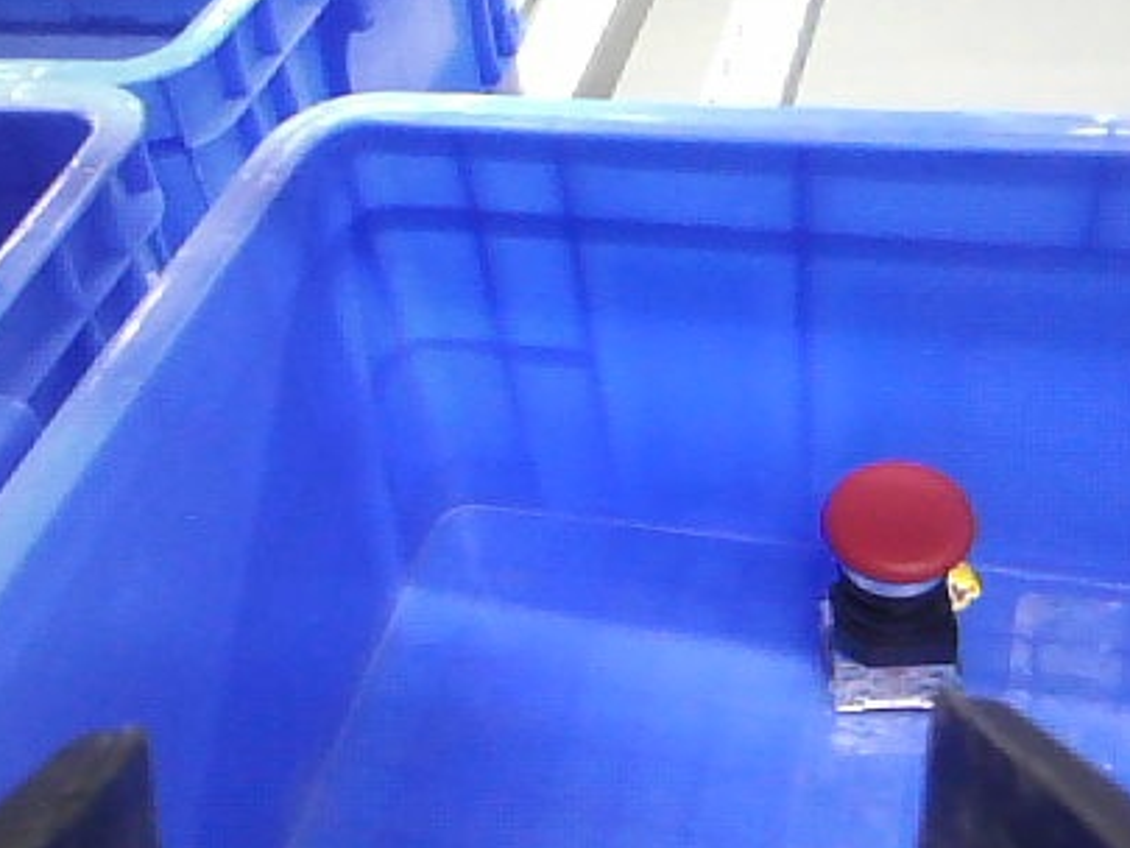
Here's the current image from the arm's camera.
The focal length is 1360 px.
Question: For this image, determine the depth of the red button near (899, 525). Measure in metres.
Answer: 0.345

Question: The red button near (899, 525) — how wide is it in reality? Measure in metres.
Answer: 0.037

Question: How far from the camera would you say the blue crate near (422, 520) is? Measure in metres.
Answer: 0.454

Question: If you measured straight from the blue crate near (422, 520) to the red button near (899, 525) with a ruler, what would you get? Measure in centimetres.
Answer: 16.9

